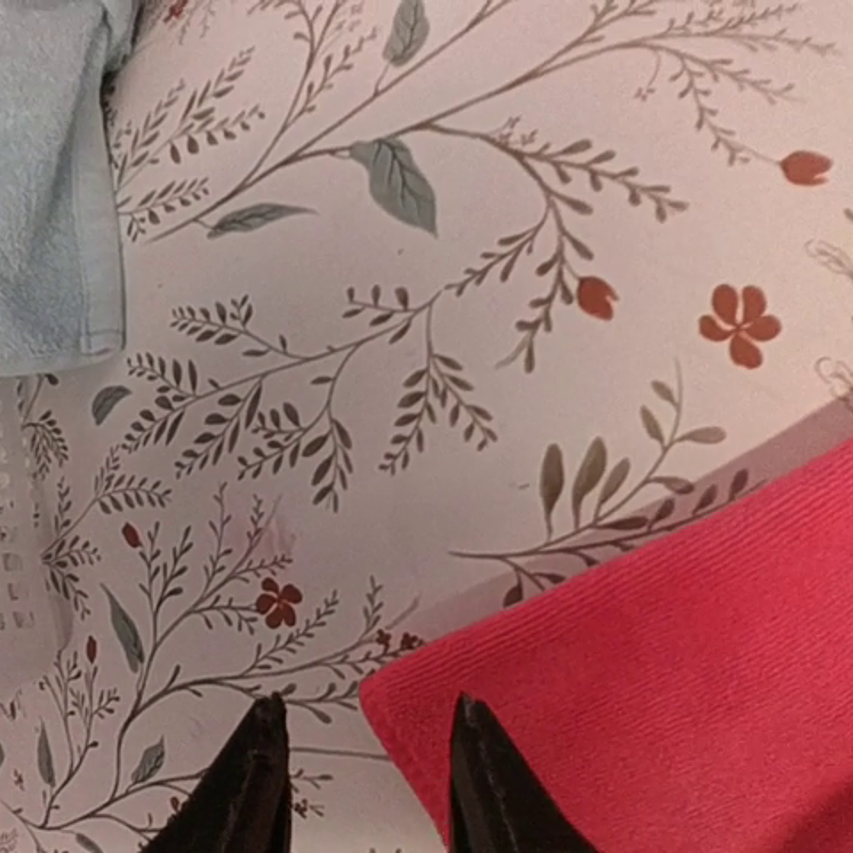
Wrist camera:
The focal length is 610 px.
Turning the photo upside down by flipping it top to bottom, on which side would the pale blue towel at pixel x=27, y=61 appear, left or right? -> left
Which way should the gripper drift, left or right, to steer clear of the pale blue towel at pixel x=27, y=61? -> right
